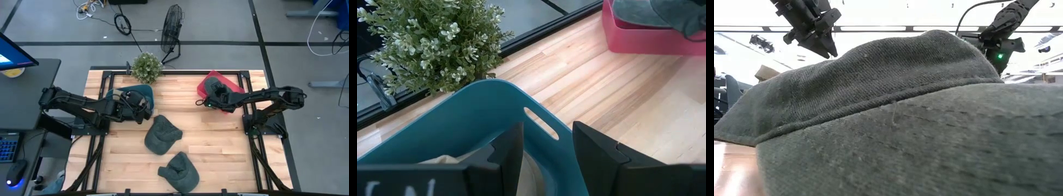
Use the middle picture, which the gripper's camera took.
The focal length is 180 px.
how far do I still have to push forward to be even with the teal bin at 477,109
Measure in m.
approx. 0.135 m
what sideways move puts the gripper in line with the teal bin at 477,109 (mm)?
left: 89 mm
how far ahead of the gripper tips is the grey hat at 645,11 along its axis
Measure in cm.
approx. 32.0 cm
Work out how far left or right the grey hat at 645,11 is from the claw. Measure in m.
right: 0.230 m
